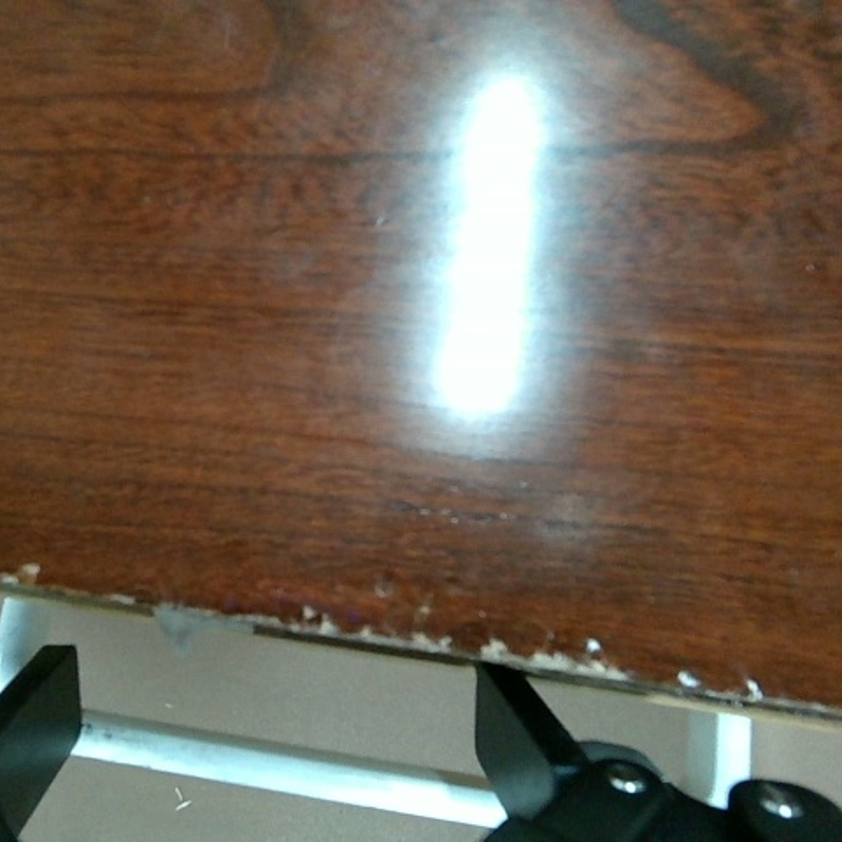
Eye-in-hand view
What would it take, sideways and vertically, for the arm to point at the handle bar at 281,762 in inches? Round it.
right: 0 inches, down: 1 inch
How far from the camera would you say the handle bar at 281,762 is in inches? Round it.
approximately 7 inches
